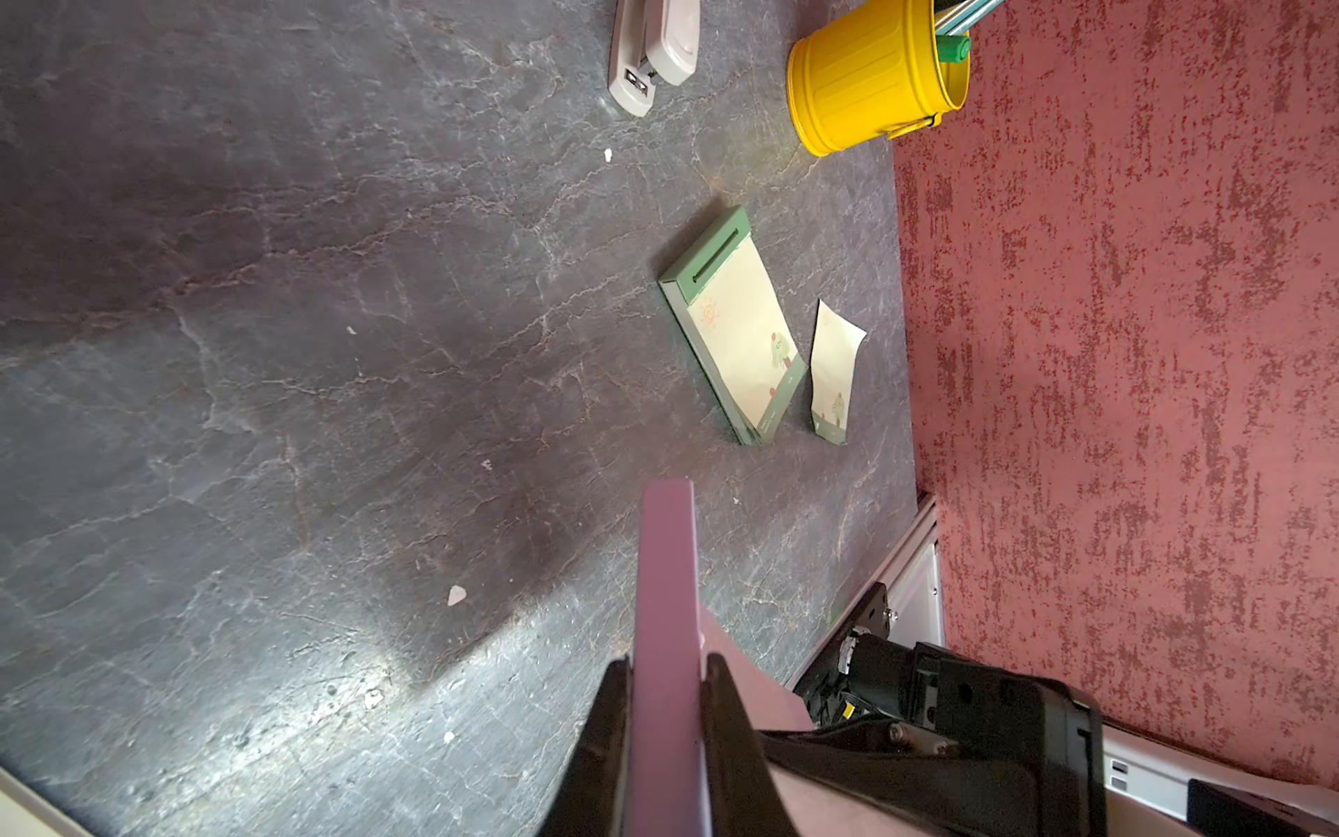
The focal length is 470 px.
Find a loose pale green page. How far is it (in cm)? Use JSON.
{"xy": [833, 370], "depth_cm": 47.8}
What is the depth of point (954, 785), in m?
0.139
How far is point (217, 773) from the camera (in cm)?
16.9
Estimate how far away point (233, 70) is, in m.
0.167
